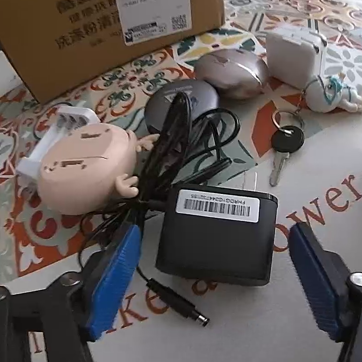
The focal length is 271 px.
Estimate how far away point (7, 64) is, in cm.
38.4
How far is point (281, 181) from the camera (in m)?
0.16
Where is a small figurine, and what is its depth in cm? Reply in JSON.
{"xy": [334, 92], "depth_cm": 17.1}
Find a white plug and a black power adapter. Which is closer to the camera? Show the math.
White plug: pixel (294, 56), depth ≈ 18.5 cm
Black power adapter: pixel (219, 237), depth ≈ 11.5 cm
Depths: 11.5 < 18.5
Closer: black power adapter
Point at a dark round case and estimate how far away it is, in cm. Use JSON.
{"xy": [160, 104], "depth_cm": 17.8}
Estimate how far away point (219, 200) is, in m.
0.12
